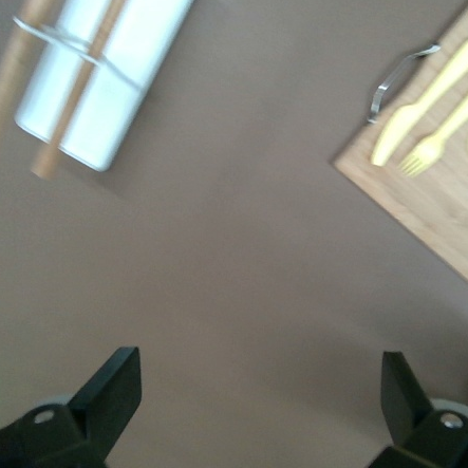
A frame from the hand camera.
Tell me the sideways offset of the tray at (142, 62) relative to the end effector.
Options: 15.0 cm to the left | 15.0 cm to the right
15.0 cm to the left
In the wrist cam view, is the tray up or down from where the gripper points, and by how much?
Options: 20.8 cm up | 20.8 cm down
20.8 cm up
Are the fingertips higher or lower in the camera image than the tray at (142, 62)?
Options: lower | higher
lower
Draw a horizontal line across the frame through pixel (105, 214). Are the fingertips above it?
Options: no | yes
no
